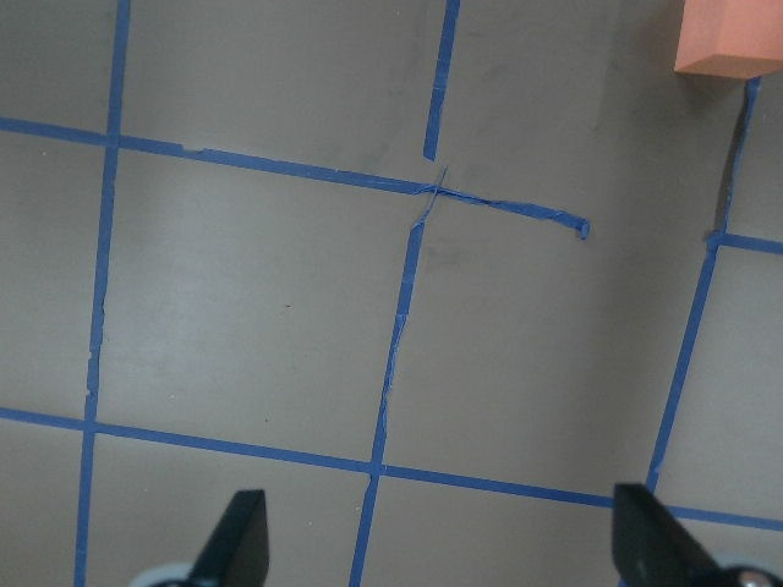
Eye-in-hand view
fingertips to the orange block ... 37.6 centimeters
